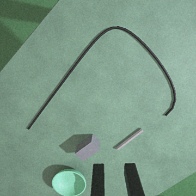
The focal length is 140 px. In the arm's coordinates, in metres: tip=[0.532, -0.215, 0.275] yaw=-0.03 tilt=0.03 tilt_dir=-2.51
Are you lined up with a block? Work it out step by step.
Block: pixel (88, 147)
Spot straight below the gripper: (108, 98)
Error right in the image: about -0.049 m
Error up in the image: about -0.112 m
Image right, in the arm's axes = (cos(yaw), sin(yaw)) = (cos(-0.03), sin(-0.03)) = (1.000, -0.030)
Image up, in the arm's axes = (-sin(yaw), cos(yaw)) = (0.030, 1.000)
Move = error right * image right + error up * image up = -0.049 * (1.000, -0.030) + (-0.112) * (0.030, 1.000) = (-0.052, -0.111) m
New position = tip + move = (0.532, -0.215) + (-0.052, -0.111) = (0.480, -0.326) m
Distance to move = sqrt((-0.052)^2 + (-0.111)^2) = 0.123 m
Lined up (within 0.02 m)? 0.123 >= 0.02, so no
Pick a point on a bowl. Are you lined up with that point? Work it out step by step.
Bowl: pixel (69, 182)
Spot straight below the gripper: (108, 98)
Error right in the image: about -0.112 m
Error up in the image: about -0.256 m
Image right, in the arm's axes = (cos(yaw), sin(yaw)) = (cos(-0.03), sin(-0.03)) = (1.000, -0.030)
Image up, in the arm's axes = (-sin(yaw), cos(yaw)) = (0.030, 1.000)
Move = error right * image right + error up * image up = -0.112 * (1.000, -0.030) + (-0.256) * (0.030, 1.000) = (-0.120, -0.253) m
New position = tip + move = (0.532, -0.215) + (-0.120, -0.253) = (0.412, -0.468) m
Distance to move = sqrt((-0.120)^2 + (-0.253)^2) = 0.280 m
Lined up (within 0.02 m)? 0.280 >= 0.02, so no
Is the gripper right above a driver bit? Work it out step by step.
Driver bit: pixel (129, 139)
Spot straight below the gripper: (108, 98)
Error right in the image: about 0.053 m
Error up in the image: about -0.106 m
Image right, in the arm's axes = (cos(yaw), sin(yaw)) = (cos(-0.03), sin(-0.03)) = (1.000, -0.030)
Image up, in the arm's axes = (-sin(yaw), cos(yaw)) = (0.030, 1.000)
Move = error right * image right + error up * image up = 0.053 * (1.000, -0.030) + (-0.106) * (0.030, 1.000) = (0.050, -0.108) m
New position = tip + move = (0.532, -0.215) + (0.050, -0.108) = (0.582, -0.323) m
Distance to move = sqrt(0.050^2 + (-0.108)^2) = 0.119 m
Lined up (within 0.02 m)? 0.119 >= 0.02, so no
